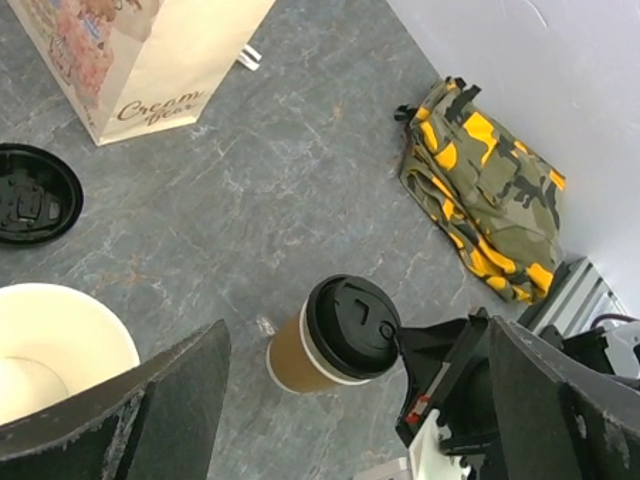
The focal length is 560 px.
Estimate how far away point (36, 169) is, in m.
0.45
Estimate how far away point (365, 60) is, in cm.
80.5
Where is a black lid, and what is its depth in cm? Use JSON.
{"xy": [16, 195], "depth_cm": 44.3}
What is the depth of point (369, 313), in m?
0.45
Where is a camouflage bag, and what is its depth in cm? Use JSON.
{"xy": [483, 186], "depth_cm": 77.9}
